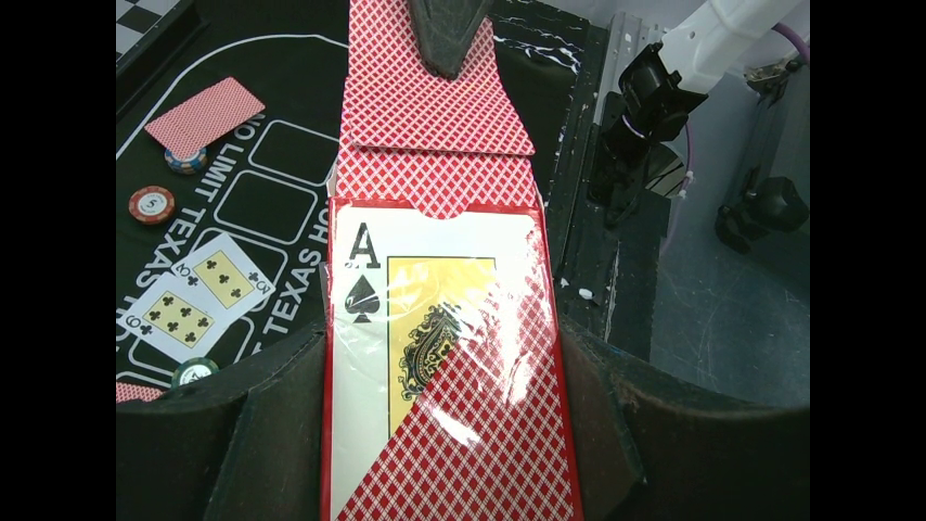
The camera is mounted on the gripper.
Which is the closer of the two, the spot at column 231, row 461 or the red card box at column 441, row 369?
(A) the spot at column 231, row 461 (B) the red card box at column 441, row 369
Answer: A
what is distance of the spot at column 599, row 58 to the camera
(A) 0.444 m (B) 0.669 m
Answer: B
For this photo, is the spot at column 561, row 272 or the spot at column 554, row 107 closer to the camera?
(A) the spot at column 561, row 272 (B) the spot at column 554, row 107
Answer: A
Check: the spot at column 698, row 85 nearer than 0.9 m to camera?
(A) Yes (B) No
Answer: A
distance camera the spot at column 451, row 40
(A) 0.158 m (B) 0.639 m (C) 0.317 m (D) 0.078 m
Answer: A
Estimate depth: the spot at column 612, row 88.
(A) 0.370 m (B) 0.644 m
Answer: B
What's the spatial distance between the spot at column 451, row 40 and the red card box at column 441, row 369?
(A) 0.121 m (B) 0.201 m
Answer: A
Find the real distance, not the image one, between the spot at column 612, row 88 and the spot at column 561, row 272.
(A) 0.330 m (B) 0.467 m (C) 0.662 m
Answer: A
